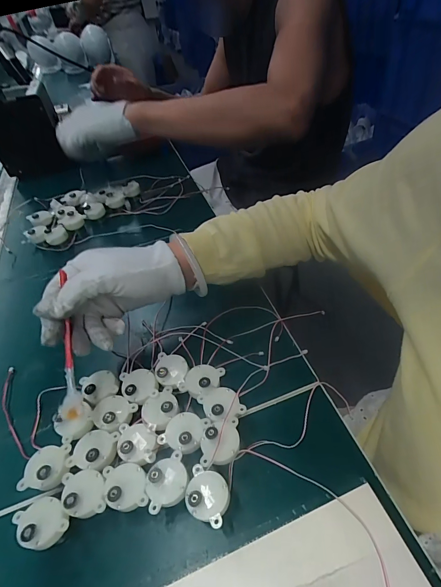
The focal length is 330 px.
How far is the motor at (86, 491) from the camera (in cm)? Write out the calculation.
Opposite edges: (84, 469), (84, 519)
Real size ≈ 3.9 cm
Apparent size = 519 - 469 = 50 px
Depth = focal length * real size / apparent size = 330 * 3.9 / 50 = 25.7 cm
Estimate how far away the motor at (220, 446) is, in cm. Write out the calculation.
Opposite edges: (207, 419), (207, 468)
Real size ≈ 4.1 cm
Apparent size = 468 - 419 = 49 px
Depth = focal length * real size / apparent size = 330 * 4.1 / 49 = 27.6 cm
